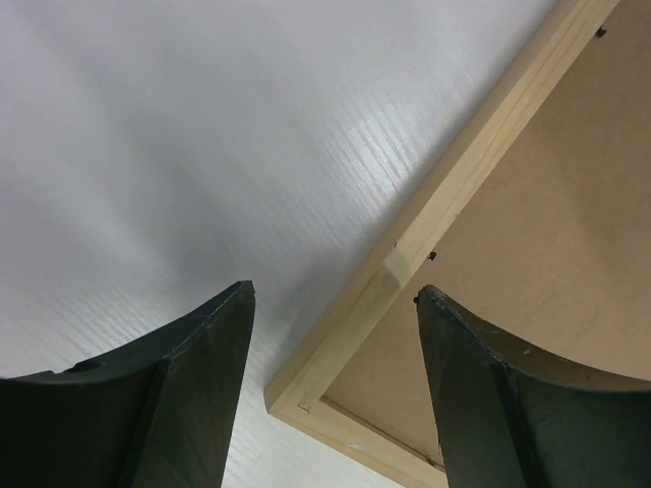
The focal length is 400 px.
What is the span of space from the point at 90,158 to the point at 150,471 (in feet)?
0.34

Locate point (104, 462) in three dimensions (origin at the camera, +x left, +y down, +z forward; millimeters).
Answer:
(35, 34, 61)

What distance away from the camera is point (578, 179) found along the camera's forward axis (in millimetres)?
181

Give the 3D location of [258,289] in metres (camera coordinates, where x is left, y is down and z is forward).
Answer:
(0.028, 0.017, 0.155)

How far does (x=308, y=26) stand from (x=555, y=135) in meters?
0.12

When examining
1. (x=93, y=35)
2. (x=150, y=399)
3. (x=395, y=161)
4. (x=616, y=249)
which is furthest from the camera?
(x=616, y=249)

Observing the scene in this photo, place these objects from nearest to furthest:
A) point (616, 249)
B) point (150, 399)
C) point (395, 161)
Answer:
point (150, 399) → point (395, 161) → point (616, 249)

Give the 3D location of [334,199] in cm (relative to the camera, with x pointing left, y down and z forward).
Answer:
(-0.1, -1.8, 15.5)

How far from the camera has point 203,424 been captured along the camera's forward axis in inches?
3.79

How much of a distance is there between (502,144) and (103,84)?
148 mm

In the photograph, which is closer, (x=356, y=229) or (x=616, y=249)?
(x=356, y=229)

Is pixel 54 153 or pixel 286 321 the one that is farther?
pixel 286 321

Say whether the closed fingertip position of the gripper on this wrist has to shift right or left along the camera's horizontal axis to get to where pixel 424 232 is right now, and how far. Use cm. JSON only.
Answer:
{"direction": "right", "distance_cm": 3.7}

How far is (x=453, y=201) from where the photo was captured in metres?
0.16

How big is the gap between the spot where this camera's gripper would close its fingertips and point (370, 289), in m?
0.02

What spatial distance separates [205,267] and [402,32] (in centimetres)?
11.6

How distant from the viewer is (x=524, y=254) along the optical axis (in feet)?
0.60

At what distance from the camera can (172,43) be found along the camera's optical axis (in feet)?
0.43

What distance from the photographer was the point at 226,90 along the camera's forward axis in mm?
138

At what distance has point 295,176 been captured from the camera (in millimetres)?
150

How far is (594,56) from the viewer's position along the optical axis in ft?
0.56

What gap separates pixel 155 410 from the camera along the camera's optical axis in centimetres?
7.1

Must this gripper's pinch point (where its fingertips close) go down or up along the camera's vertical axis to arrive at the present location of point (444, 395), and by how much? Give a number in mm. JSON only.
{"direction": "down", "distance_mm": 24}

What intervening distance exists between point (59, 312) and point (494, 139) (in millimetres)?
175

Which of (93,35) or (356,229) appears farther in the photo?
(356,229)

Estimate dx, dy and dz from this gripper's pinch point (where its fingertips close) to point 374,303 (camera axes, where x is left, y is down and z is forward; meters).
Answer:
(-0.017, 0.005, 0.015)

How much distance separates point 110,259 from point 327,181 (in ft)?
0.27
